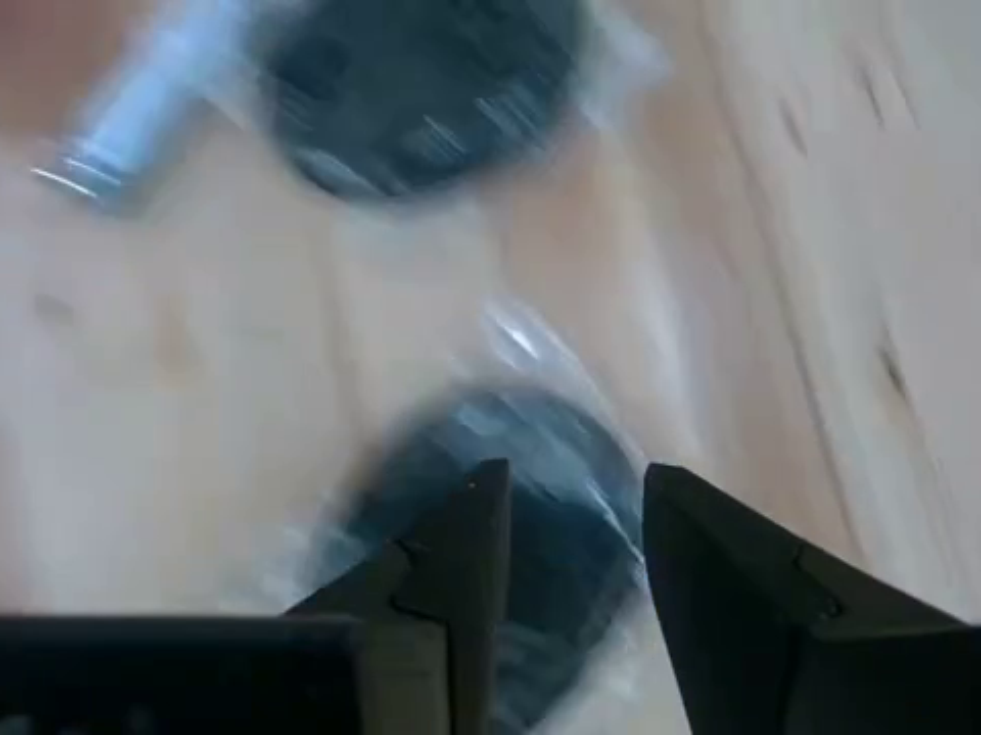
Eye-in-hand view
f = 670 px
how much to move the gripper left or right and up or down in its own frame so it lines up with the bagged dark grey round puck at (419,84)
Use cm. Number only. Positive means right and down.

[-3.7, -6.6]

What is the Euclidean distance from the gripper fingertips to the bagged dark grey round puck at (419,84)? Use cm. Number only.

12.9

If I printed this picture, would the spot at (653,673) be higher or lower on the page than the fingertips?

lower

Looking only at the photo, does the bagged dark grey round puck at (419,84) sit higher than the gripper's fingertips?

yes

